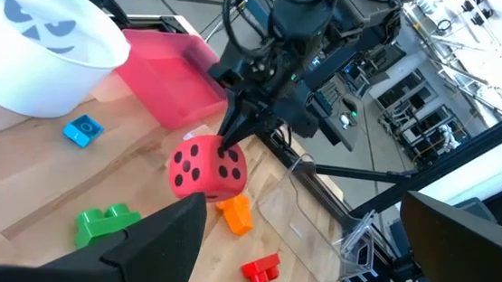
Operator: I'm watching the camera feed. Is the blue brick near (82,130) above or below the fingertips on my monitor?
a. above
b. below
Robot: a. above
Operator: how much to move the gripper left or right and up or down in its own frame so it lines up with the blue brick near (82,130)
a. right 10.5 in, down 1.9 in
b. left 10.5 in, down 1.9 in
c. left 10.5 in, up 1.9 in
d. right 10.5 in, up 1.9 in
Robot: b. left 10.5 in, down 1.9 in
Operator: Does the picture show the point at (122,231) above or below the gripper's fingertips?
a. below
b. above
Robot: a. below
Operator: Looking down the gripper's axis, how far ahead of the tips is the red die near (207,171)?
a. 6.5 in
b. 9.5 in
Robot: b. 9.5 in
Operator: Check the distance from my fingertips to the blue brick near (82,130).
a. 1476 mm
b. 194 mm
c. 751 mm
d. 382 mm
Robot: d. 382 mm
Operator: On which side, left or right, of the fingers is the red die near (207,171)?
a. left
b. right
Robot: a. left
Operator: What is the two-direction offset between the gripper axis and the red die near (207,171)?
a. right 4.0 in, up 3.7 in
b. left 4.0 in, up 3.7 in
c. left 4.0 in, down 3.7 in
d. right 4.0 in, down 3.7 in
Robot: c. left 4.0 in, down 3.7 in
